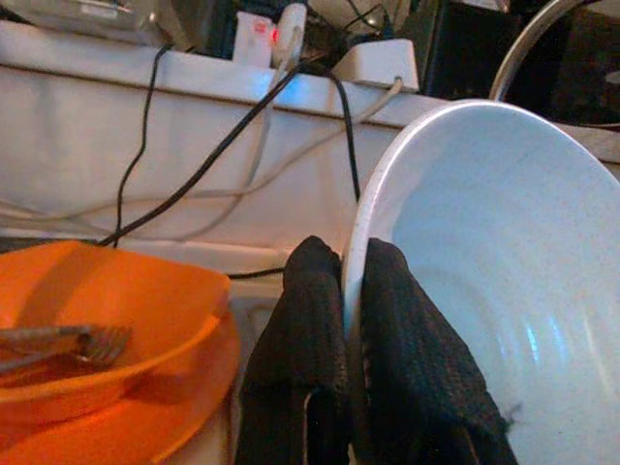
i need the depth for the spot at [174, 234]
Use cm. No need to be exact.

45 cm

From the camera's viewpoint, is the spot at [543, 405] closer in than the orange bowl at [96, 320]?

yes

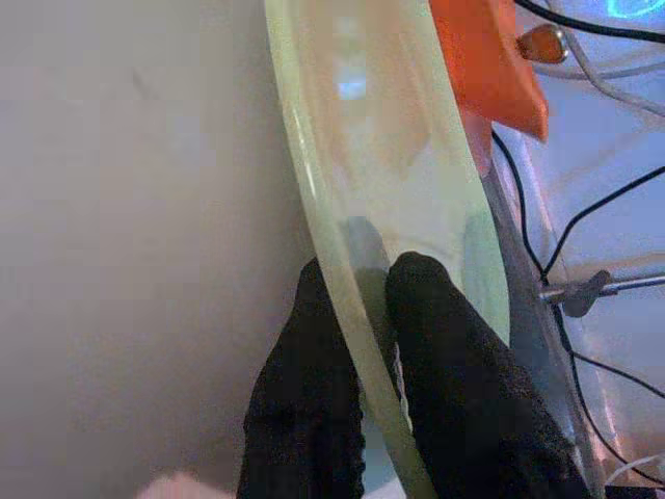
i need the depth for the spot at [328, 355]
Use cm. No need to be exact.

6 cm

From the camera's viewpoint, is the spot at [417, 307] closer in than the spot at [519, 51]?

yes

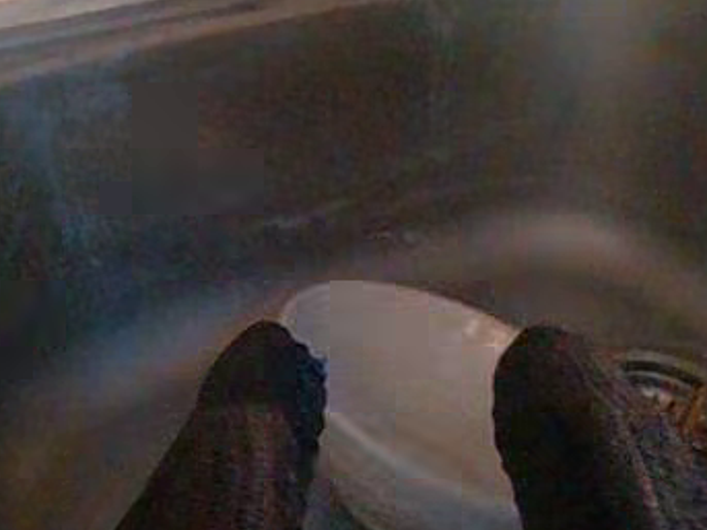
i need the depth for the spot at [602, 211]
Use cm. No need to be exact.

52 cm

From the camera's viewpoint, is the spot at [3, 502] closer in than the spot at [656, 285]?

yes

